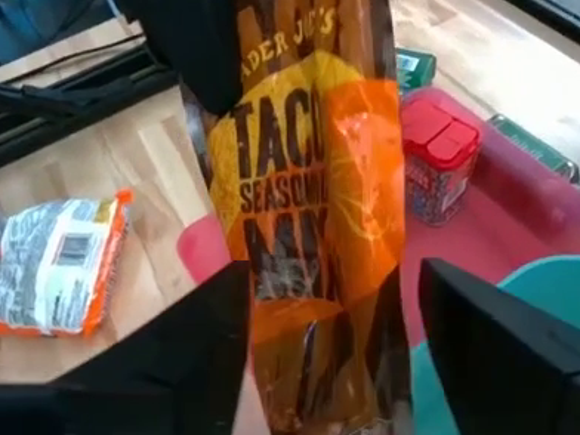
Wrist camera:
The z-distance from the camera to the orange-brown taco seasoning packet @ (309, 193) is 0.104 metres.
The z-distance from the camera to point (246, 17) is 0.115 metres.
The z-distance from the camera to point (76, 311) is 0.379 metres.
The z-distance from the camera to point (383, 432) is 0.096 metres.
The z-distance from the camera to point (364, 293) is 0.093 metres.
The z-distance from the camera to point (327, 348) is 0.103 metres.
